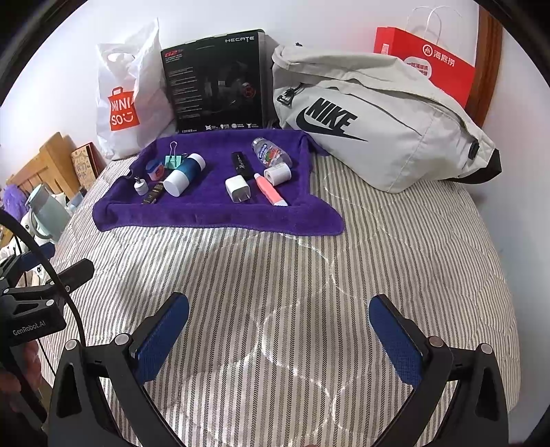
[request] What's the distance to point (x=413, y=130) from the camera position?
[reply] ~21.5 cm
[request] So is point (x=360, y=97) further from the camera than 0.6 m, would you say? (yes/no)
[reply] No
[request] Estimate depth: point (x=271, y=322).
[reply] ~20.3 cm
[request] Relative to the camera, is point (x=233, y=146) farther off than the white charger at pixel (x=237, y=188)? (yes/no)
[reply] Yes
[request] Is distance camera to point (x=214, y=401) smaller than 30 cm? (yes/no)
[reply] Yes
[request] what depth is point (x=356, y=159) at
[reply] ~30.6 cm
